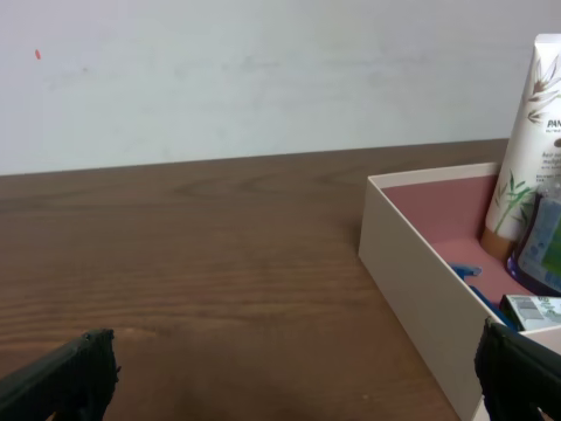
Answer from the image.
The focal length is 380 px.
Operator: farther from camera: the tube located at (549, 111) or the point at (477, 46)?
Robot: It would be the point at (477, 46).
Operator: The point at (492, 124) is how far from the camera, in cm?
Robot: Somewhere near 66.7cm.
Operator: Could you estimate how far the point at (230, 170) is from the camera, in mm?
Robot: The depth is 585mm.
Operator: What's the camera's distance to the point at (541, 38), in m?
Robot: Approximately 0.290m.
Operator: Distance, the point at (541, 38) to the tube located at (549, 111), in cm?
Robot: Just about 6.0cm.
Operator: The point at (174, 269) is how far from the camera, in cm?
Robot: Close to 38.6cm.
